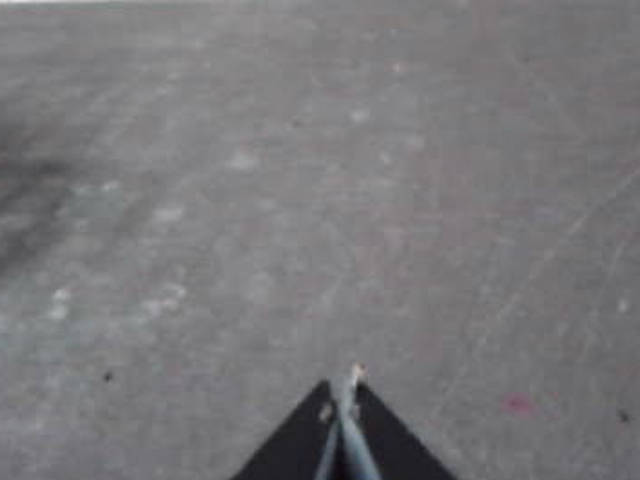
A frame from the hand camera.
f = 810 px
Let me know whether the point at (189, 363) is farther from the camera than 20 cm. Yep
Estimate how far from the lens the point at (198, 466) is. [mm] 283
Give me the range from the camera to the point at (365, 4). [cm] 71.0
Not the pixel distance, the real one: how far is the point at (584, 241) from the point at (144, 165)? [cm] 25.6
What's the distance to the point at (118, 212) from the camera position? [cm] 43.8
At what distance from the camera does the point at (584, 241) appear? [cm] 37.1
